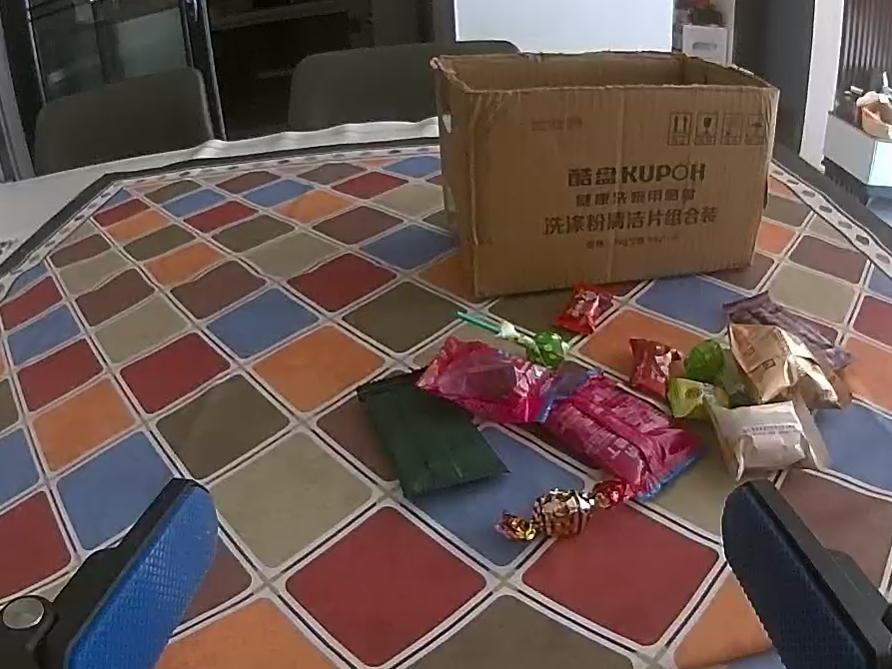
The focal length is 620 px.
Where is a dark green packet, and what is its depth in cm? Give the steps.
Location: (435, 448)
Edge pixels: (387, 451), (465, 413)
Size in the image = √((465 - 387)² + (451 - 413)²) = 87 px
True size ≈ 4.6 cm
Distance = focal length · true size / size in the image = 620 · 4.6 / 87 = 32.8 cm
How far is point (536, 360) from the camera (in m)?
0.36
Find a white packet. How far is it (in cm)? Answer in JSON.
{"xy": [762, 439], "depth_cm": 27.3}
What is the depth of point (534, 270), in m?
0.43
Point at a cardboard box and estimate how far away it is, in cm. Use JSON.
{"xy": [584, 169], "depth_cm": 39.0}
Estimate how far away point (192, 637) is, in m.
0.21
